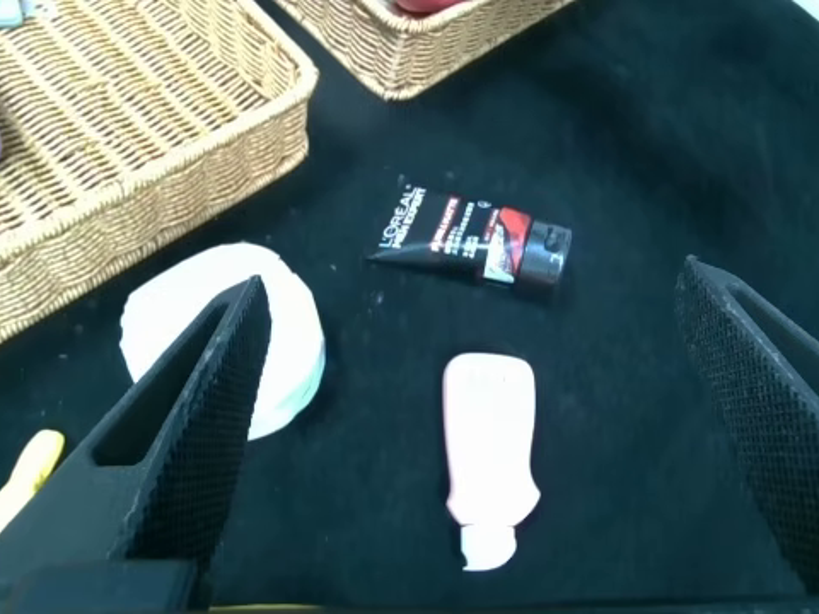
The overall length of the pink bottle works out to 114 millimeters.
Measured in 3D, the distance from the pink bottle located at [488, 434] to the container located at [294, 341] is 117 millimeters.
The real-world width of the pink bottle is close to 47 millimeters.
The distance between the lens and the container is 291 millimeters.
